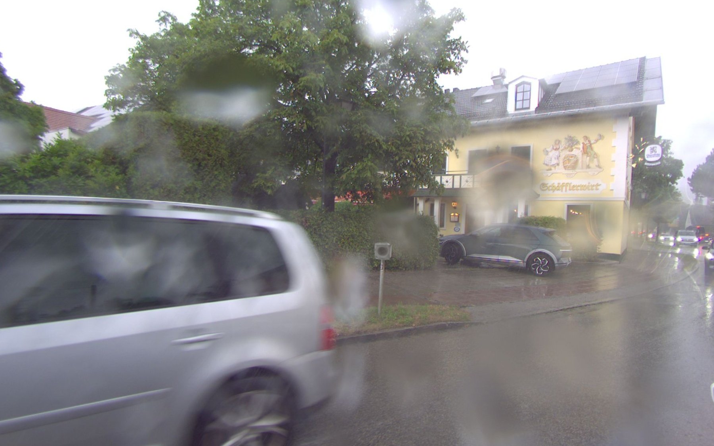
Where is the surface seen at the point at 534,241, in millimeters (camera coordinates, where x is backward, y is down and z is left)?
(-13043, 576, -5910)

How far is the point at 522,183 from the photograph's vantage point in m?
19.4

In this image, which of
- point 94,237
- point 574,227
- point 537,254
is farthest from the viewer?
point 574,227

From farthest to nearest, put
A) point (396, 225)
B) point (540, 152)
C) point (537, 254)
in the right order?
1. point (540, 152)
2. point (537, 254)
3. point (396, 225)

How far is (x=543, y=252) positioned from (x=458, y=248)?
285 cm

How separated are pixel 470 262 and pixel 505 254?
1212 mm

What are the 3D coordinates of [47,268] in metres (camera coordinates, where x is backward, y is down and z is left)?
(-1.82, 0.21, 1.46)

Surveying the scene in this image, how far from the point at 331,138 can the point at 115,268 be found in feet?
26.2

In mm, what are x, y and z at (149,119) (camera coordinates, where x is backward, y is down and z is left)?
(-7401, -1901, 3954)

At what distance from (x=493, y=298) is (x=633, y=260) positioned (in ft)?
45.2

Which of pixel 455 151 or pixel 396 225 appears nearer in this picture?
pixel 396 225

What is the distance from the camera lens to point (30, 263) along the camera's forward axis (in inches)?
70.8

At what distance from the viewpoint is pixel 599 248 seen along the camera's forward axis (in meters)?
18.5

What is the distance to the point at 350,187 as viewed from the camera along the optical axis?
1098 centimetres

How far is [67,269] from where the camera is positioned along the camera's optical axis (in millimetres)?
1902

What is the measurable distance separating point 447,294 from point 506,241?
5.97 metres

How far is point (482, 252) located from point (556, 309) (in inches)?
244

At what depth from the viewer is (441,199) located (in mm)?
23272

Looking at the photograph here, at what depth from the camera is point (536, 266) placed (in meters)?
13.0

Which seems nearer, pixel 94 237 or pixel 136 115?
pixel 94 237

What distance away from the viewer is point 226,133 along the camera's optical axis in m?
8.80

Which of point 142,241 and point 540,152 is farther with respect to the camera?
point 540,152

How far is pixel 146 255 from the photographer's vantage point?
2.27 m
